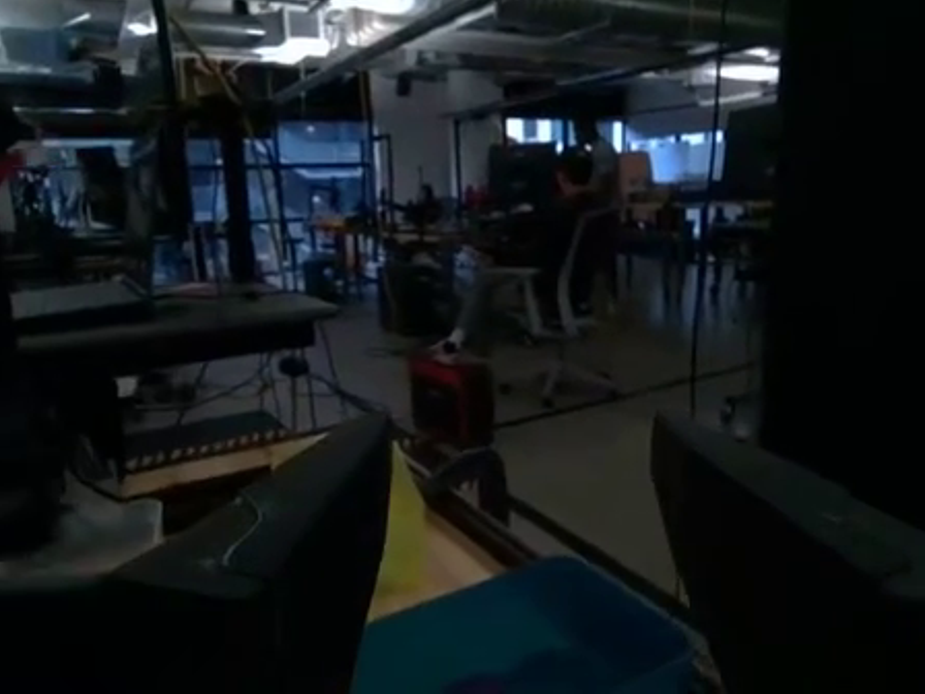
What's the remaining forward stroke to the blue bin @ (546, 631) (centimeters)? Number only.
26.5
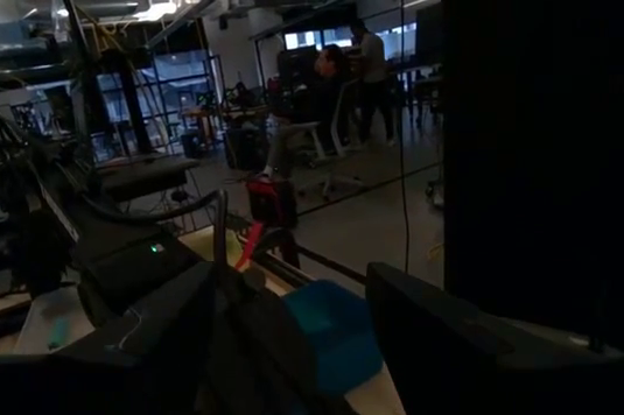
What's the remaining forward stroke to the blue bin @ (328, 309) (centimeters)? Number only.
32.9
